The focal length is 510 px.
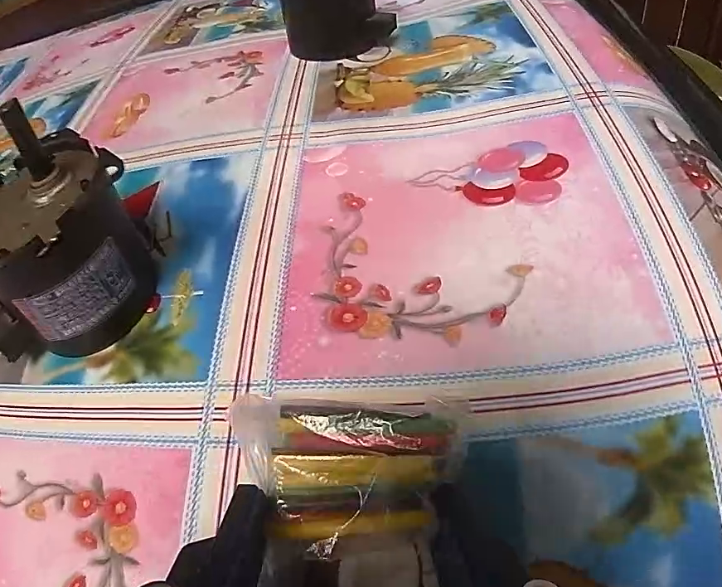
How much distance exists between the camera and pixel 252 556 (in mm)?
90

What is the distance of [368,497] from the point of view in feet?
0.362

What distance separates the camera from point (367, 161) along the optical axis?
217 millimetres

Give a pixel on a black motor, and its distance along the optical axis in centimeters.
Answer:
[57,259], 13.4 centimeters

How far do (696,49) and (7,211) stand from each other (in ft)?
4.439

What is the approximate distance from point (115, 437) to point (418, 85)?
0.218 m

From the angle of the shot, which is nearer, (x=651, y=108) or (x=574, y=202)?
(x=574, y=202)

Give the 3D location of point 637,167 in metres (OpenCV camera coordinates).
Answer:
(0.109, -0.053, 0.178)

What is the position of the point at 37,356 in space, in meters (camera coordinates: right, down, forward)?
(-0.125, 0.020, 0.168)

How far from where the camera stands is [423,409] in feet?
0.445

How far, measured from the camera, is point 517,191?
0.188 m

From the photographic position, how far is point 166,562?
11.9cm

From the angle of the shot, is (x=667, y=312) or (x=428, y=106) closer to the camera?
(x=667, y=312)

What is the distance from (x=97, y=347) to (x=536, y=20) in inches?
11.54

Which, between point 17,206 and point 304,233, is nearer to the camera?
point 17,206

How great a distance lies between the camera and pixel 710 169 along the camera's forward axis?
0.177 m

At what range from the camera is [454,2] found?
12.30 inches

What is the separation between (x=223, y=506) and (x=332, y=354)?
0.057m
